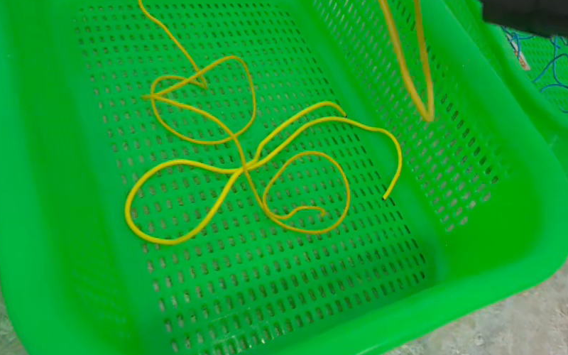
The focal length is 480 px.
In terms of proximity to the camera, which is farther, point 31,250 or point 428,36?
point 428,36

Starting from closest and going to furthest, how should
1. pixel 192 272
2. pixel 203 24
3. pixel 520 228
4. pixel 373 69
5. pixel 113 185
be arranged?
pixel 520 228 → pixel 192 272 → pixel 113 185 → pixel 373 69 → pixel 203 24

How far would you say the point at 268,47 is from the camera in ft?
1.345

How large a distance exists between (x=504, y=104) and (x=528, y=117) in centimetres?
3.2

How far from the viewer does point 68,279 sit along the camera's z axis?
185 mm

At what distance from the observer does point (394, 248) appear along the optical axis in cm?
31.3

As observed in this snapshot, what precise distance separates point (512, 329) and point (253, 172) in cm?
20.1

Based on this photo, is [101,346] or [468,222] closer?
[101,346]

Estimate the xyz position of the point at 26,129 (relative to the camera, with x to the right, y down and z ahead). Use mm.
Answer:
(-97, -16, 213)

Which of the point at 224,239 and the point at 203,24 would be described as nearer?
the point at 224,239

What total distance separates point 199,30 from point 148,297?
0.216 m

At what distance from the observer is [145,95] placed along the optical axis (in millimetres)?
353

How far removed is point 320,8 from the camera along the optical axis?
1.410 feet

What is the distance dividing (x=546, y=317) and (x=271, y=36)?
0.986 ft

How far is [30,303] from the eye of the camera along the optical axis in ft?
0.545

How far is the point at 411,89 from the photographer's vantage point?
332mm

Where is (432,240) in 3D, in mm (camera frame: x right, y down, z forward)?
(104, 41, 318)

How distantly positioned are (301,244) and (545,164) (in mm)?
155

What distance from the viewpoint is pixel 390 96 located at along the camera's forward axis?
36.0cm

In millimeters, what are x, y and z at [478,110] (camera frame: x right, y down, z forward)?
(123, -40, 288)

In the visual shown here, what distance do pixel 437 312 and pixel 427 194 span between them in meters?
0.153

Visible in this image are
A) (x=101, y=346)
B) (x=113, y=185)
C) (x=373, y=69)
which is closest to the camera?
(x=101, y=346)

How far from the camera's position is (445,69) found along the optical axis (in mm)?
310
